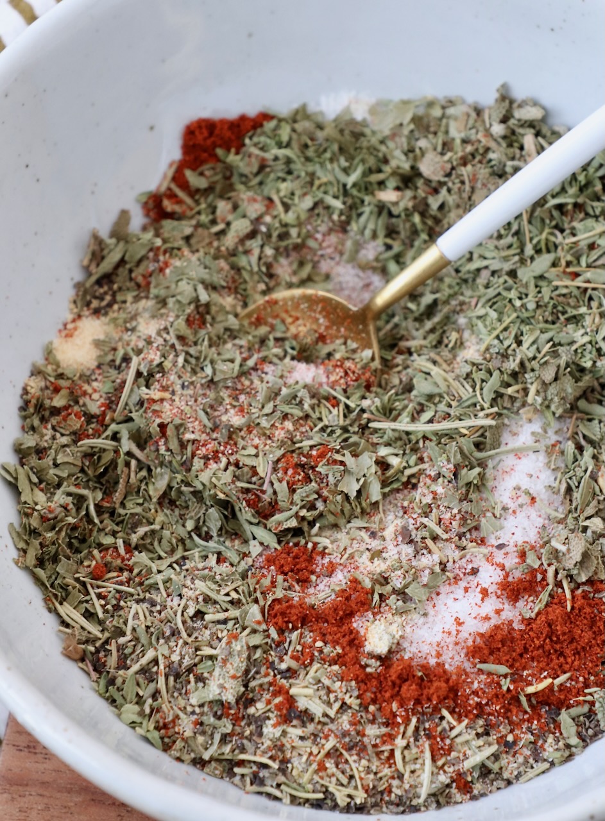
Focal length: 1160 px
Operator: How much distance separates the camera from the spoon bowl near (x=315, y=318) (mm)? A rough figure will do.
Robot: 260
